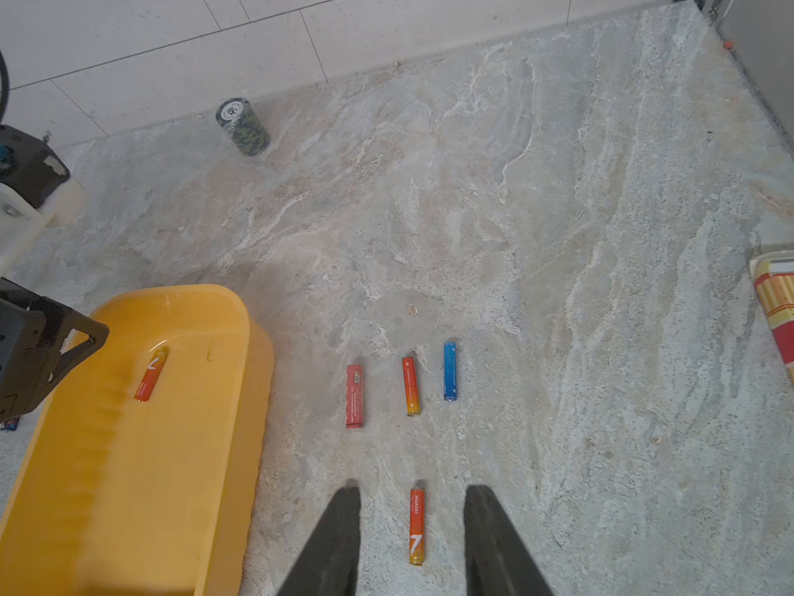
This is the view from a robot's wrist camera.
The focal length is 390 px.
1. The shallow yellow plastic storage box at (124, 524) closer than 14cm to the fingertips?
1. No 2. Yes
1
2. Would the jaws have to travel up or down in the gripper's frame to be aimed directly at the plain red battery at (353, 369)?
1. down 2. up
1
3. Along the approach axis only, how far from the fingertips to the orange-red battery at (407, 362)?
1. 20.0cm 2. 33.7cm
1
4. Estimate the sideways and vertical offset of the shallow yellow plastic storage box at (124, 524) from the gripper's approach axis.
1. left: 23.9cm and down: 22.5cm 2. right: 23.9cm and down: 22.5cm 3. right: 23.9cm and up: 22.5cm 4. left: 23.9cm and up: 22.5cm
1
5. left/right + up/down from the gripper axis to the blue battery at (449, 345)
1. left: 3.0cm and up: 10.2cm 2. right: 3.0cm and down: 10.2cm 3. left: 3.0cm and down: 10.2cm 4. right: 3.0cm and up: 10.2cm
2
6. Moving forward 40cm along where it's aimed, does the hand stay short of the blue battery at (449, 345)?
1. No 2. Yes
1
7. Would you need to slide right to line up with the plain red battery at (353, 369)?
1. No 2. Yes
1
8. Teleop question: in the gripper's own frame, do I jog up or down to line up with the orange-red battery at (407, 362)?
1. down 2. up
1
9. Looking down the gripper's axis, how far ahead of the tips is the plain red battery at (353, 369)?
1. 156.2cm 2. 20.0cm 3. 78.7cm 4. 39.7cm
2
